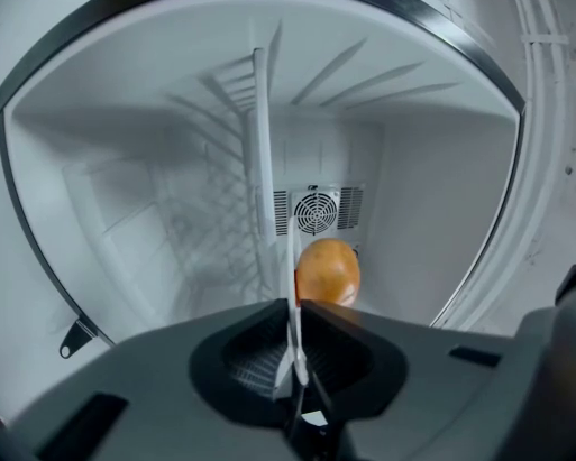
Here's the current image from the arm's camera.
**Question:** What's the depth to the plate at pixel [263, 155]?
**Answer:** 0.090 m

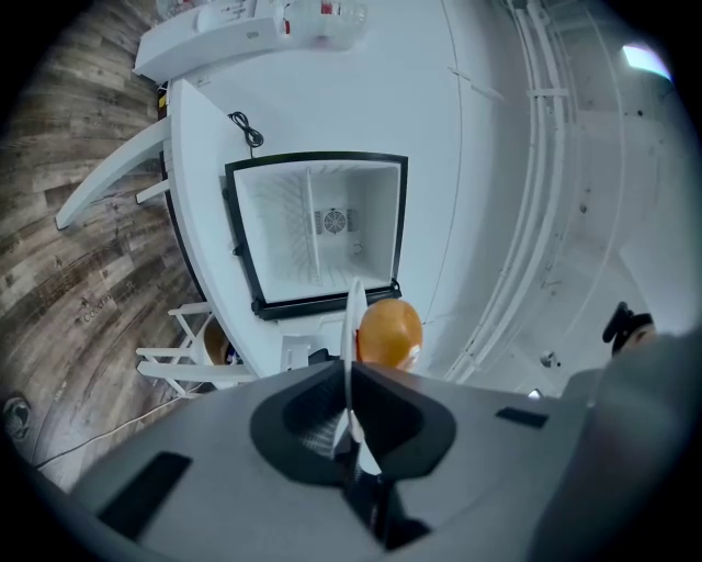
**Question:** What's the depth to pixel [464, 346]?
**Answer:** 1.978 m

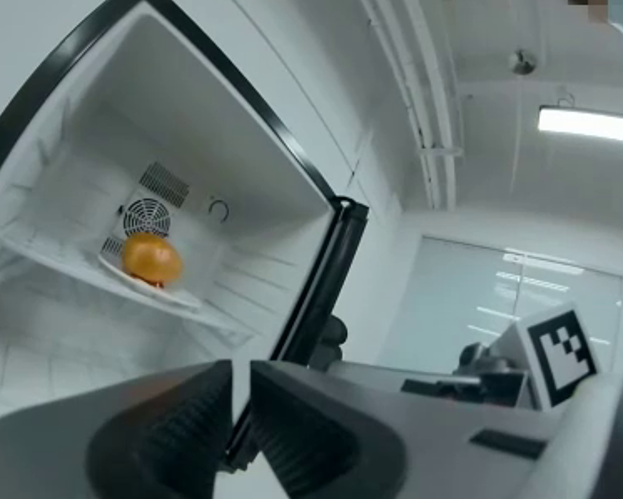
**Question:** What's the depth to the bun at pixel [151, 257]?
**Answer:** 0.264 m

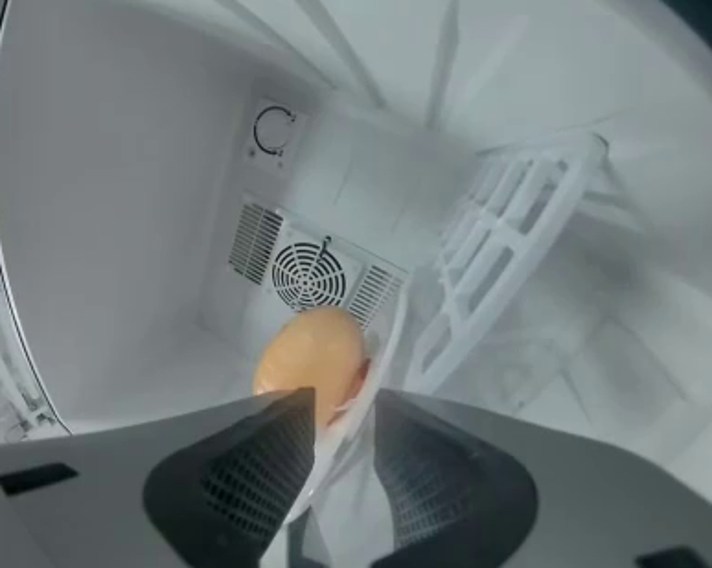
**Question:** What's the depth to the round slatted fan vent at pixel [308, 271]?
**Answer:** 0.280 m

